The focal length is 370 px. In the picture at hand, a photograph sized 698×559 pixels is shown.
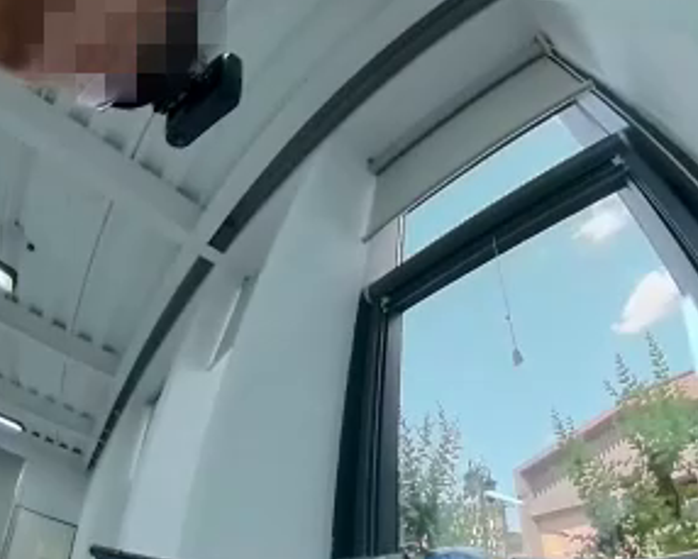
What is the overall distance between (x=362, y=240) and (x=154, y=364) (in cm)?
227.4

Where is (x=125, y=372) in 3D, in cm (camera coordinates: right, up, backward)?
(-185.4, -65.4, -292.7)

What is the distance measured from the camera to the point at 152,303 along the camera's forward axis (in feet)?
7.771

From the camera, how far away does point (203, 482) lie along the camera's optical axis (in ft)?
1.714

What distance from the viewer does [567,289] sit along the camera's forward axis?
68.8cm

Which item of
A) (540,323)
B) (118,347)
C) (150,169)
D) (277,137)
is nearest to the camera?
(540,323)

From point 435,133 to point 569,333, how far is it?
896mm

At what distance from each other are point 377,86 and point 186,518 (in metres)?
1.463

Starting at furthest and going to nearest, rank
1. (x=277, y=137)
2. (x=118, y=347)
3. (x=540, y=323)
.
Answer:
(x=118, y=347), (x=277, y=137), (x=540, y=323)

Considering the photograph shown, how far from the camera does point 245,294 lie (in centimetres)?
182.0

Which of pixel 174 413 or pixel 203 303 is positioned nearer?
pixel 174 413

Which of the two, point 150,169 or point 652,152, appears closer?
point 652,152

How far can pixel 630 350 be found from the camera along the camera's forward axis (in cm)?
51.0

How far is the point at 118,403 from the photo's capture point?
3.108 meters

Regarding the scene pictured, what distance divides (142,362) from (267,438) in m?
2.766

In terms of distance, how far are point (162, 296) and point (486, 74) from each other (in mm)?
2077

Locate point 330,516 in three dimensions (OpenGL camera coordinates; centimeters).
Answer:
(-5.4, -41.3, -58.1)

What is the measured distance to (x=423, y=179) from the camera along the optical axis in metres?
1.057

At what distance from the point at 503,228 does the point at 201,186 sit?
1729 millimetres

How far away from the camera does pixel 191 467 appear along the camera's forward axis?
1.249 metres

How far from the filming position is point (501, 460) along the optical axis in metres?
0.600

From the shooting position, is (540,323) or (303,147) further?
(303,147)

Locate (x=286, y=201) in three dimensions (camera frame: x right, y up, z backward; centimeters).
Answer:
(-26.9, 33.6, -168.2)
